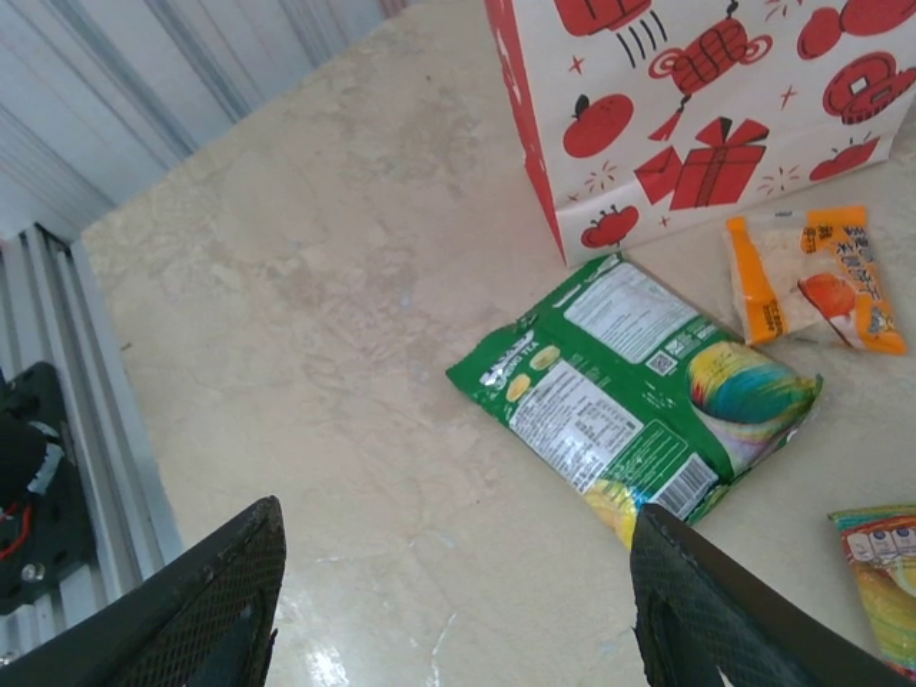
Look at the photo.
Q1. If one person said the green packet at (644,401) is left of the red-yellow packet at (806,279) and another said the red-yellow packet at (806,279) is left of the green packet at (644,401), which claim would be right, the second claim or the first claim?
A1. the first claim

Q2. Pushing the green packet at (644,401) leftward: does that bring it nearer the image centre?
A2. yes

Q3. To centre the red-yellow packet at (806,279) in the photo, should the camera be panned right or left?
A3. right

